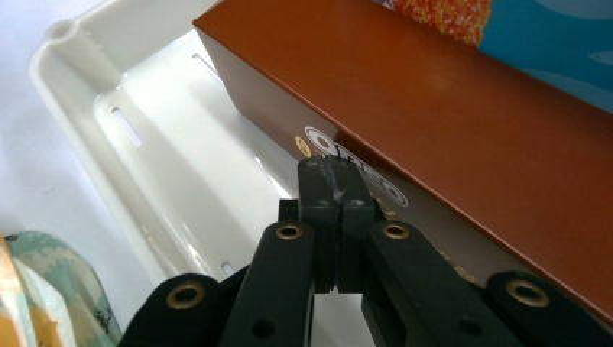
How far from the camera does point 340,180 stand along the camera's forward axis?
8.5 cm

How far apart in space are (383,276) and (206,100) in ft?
0.48

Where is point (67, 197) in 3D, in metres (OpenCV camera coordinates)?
(-0.121, 0.012, 0.158)

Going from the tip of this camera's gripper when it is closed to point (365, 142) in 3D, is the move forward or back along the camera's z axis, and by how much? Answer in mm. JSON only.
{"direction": "back", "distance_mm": 33}

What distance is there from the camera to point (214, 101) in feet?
0.56

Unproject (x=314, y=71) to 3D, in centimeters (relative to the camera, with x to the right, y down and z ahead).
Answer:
(0.3, -3.0, 9.2)

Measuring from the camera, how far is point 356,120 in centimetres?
8.2

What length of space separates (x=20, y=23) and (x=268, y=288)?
304 millimetres

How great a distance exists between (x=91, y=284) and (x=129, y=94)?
4.23 inches

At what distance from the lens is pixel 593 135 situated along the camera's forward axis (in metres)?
0.09

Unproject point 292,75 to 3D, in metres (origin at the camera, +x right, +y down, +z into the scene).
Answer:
(-0.004, -0.028, 0.091)

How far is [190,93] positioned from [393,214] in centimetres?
13.6

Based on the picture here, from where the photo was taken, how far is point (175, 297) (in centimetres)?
5.5

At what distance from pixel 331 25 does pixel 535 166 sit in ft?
0.24

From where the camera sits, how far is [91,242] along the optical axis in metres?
0.14

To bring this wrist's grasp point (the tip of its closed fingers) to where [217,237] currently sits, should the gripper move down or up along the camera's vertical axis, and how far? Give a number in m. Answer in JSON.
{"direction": "down", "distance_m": 0.022}

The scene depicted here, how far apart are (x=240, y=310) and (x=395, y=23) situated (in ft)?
0.31

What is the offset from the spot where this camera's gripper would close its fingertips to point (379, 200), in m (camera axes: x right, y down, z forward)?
(0.014, 0.002, -0.017)

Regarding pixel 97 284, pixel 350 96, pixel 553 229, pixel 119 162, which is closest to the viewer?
pixel 553 229

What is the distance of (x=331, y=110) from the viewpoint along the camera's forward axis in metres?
0.09

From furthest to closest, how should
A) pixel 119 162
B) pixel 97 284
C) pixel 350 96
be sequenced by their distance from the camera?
pixel 119 162, pixel 97 284, pixel 350 96

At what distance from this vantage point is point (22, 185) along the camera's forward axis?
165 mm

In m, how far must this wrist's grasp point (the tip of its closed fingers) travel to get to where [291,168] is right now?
0.04

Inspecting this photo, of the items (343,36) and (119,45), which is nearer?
(343,36)

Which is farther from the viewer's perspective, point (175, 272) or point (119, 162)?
point (119, 162)

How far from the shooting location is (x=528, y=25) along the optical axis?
0.300 feet

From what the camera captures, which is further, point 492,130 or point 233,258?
point 233,258
